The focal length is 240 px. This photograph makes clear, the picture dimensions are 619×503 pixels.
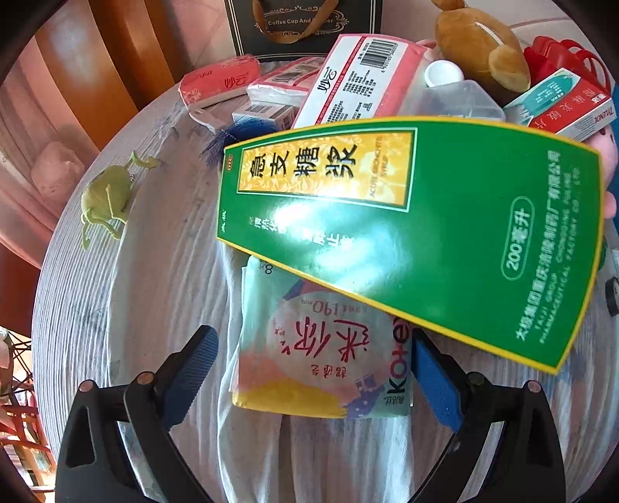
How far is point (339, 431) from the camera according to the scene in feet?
0.358

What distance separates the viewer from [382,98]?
122 mm

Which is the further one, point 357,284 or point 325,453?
point 325,453

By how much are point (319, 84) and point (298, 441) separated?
0.240 meters

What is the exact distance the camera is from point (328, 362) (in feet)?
0.300

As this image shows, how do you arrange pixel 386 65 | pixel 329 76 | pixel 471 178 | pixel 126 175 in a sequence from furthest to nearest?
pixel 126 175
pixel 329 76
pixel 386 65
pixel 471 178

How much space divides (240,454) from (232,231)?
131 millimetres

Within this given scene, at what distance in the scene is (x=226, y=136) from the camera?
206mm

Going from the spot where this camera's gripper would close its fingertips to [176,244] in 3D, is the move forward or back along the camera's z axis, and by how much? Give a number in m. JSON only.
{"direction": "forward", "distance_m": 0.039}

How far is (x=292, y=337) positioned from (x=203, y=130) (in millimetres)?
260

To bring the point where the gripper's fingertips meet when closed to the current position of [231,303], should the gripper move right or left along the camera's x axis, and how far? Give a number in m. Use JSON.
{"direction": "left", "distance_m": 0.047}

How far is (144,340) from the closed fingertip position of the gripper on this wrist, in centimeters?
12.3

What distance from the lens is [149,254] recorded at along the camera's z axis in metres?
0.167

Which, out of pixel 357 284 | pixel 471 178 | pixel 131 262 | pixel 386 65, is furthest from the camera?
pixel 131 262

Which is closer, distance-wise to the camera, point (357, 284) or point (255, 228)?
point (357, 284)

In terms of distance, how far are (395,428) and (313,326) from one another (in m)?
0.086

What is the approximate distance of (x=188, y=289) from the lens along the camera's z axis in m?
0.153

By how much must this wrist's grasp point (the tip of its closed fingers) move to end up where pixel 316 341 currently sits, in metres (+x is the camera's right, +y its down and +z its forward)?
(0.004, -0.002, -0.037)

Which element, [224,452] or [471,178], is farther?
[224,452]

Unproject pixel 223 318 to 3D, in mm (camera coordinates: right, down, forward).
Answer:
(-55, 37, 143)

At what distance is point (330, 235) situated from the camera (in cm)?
7.1

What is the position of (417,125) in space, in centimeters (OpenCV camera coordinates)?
(2.8, -3.5, 4.9)

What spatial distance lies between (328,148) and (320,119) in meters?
0.099

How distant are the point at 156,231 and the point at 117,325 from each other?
8.7 centimetres

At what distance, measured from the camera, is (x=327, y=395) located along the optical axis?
0.087 m

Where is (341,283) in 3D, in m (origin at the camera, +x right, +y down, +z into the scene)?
(0.010, 0.006, 0.069)

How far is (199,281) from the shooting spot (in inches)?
6.11
